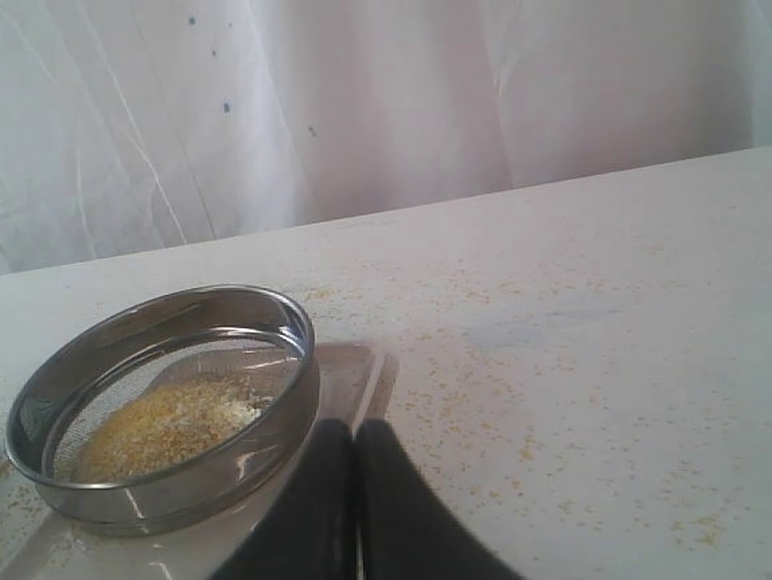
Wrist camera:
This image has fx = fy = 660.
Q: Tell me how far the end effector's fingertips are from the sieve at 250,335. (Unit: metres)
A: 0.418 metres
